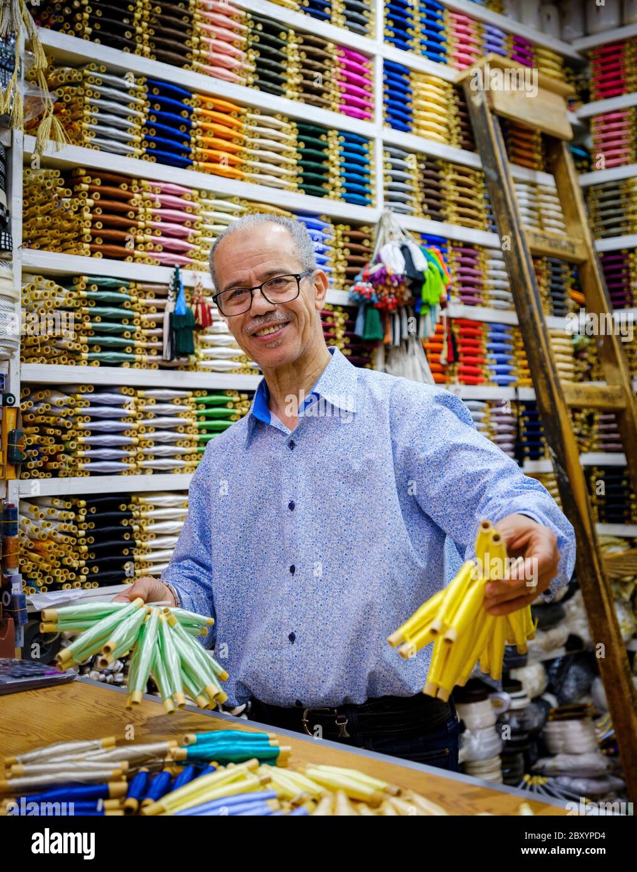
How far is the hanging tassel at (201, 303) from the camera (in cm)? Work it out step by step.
Edges: (198, 282), (204, 329)
Real span ≈ 20.3 cm
Span in pixels = √((204 − 198)² + (329 − 282)²) = 47 px
Focal length ≈ 840 px
Distance = focal length × real span ÷ span in pixels = 840 × 20.3 ÷ 47 = 362.8 cm
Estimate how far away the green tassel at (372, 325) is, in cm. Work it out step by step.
Edges: (372, 306), (368, 340)
Real span ≈ 17.8 cm
Span in pixels = √((372 − 368)² + (340 − 306)²) = 34 px
Distance = focal length × real span ÷ span in pixels = 840 × 17.8 ÷ 34 = 439.8 cm
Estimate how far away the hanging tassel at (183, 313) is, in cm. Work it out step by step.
Edges: (177, 268), (177, 358)
Real span ≈ 38.4 cm
Span in pixels = 358 − 268 = 90 px
Distance = focal length × real span ÷ span in pixels = 840 × 38.4 ÷ 90 = 358.4 cm
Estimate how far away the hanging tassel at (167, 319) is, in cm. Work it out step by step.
Edges: (172, 271), (167, 362)
Real span ≈ 38.9 cm
Span in pixels = √((172 − 167)² + (362 − 271)²) = 91 px
Distance = focal length × real span ÷ span in pixels = 840 × 38.9 ÷ 91 = 359.1 cm
